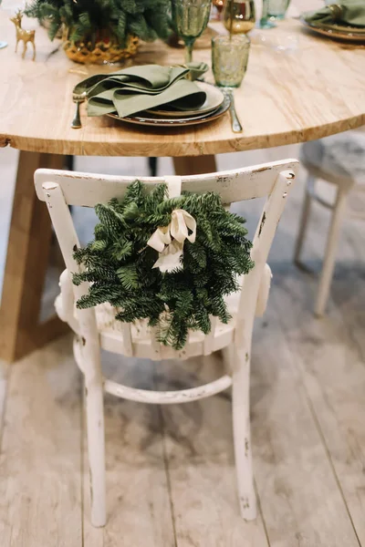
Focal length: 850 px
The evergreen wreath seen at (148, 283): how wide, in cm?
32.8 centimeters

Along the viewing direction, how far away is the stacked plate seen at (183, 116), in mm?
1825 millimeters

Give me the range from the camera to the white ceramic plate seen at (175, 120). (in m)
1.810 meters

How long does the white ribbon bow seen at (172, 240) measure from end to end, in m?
0.115 meters

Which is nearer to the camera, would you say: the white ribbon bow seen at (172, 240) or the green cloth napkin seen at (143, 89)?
The white ribbon bow

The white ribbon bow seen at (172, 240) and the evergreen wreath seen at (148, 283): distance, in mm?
103 millimeters

